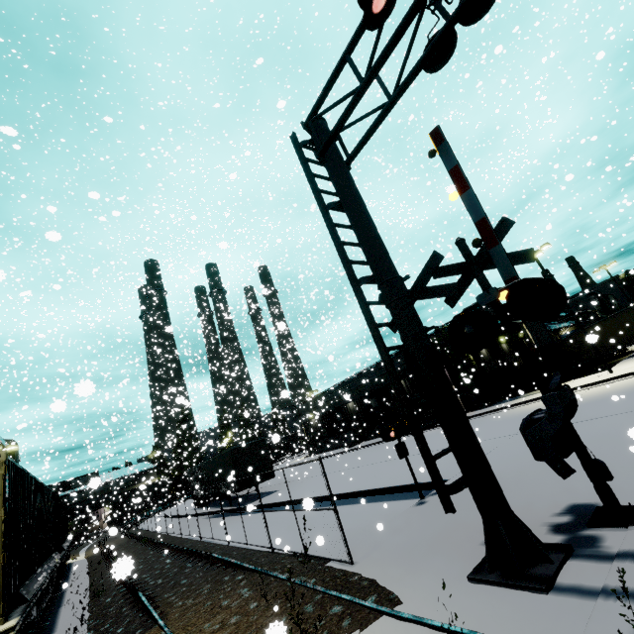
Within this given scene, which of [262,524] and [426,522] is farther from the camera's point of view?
[262,524]

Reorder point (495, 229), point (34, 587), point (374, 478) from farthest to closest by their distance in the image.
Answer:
point (374, 478) → point (34, 587) → point (495, 229)

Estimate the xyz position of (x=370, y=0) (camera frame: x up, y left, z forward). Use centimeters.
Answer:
(492, -84, 493)

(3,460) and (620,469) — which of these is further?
(620,469)

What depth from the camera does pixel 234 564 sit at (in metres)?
8.71

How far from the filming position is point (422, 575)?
5078 millimetres

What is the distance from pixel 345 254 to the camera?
6273 millimetres

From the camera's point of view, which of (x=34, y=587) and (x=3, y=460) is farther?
(x=34, y=587)

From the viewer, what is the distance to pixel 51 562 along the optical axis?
1058 cm

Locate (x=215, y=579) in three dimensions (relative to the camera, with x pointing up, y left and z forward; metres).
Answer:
(-6.94, 2.69, 8.39)

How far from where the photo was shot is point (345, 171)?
6621mm

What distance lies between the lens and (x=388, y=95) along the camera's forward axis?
20.2 feet

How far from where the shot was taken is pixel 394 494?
12375 mm

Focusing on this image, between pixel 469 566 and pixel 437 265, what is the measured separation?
483 cm

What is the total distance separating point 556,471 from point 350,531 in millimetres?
6229

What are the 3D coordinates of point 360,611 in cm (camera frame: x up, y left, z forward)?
(-433, -63, 465)

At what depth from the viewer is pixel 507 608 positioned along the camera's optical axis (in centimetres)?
371

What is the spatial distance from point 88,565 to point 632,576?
88.5 ft

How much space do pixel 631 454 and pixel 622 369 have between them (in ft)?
63.1

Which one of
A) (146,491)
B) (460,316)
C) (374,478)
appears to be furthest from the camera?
(146,491)

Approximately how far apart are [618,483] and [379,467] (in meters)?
12.3

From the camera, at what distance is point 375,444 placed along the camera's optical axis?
109ft

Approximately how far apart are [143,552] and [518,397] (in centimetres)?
2847
